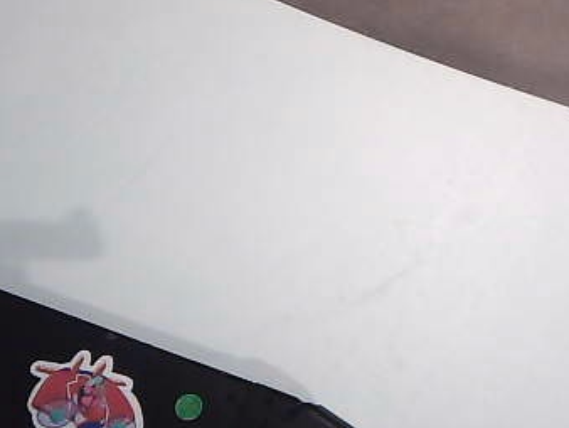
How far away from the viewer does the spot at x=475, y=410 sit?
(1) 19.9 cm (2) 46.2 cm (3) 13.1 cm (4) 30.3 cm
4

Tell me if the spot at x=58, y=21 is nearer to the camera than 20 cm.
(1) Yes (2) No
2

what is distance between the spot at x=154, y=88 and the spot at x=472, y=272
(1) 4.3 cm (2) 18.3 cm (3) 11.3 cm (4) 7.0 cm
2

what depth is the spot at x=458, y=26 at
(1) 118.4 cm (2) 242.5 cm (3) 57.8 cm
1

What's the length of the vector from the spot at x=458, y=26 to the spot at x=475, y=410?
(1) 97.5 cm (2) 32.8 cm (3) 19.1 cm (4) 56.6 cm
1

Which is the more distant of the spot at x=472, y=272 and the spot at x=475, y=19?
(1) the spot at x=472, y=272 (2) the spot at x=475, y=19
2

